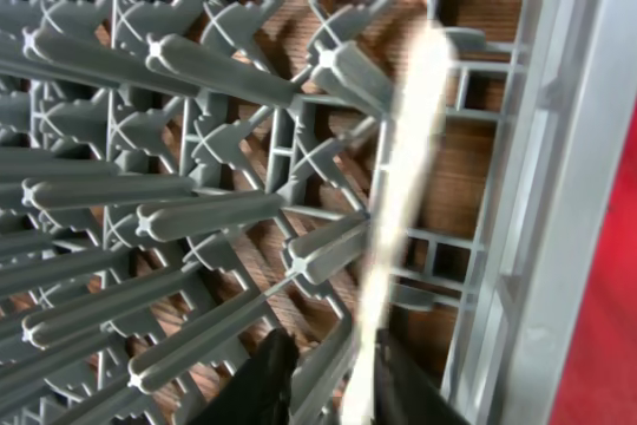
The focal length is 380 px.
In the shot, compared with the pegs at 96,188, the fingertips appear lower.
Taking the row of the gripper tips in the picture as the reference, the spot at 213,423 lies below it.
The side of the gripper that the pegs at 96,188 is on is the left.
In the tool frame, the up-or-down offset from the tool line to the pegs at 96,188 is 1.4 cm up.
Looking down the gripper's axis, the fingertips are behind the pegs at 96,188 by 7.0 cm.
